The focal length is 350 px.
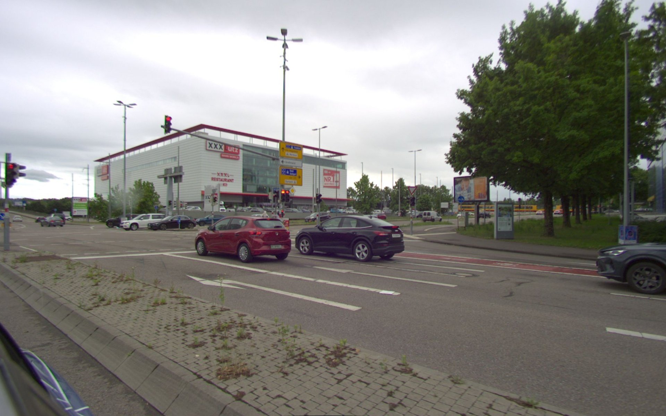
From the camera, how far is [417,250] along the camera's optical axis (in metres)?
16.3

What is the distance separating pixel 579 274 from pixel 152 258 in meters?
13.2

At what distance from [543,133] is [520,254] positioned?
12826 mm

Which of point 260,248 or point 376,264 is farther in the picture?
point 376,264

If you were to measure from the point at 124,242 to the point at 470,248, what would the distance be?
1833 centimetres

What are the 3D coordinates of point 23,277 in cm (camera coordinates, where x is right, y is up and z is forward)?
(-586, -133, 665)

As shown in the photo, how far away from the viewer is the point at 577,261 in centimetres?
1377

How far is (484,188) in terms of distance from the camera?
36353 mm

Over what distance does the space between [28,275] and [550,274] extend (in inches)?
497

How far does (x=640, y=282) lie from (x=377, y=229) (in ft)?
22.0

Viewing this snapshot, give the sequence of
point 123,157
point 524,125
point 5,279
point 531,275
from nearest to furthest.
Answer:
point 5,279, point 531,275, point 524,125, point 123,157

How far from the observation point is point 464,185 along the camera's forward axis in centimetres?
3780

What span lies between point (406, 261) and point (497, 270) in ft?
9.83

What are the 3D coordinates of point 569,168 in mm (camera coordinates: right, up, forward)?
(13898, 2144, 19938)

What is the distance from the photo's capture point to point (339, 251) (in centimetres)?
1274

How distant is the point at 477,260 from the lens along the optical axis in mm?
13138

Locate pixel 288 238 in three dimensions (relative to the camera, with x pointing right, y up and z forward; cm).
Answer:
(-134, -105, 1177)

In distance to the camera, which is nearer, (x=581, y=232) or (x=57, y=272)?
(x=57, y=272)

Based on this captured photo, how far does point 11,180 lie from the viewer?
1268 cm

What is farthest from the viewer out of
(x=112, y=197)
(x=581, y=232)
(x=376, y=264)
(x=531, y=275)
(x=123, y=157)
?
(x=112, y=197)

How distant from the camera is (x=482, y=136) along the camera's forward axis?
2352 centimetres

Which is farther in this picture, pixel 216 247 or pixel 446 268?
pixel 216 247

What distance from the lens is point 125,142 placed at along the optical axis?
40.9 m
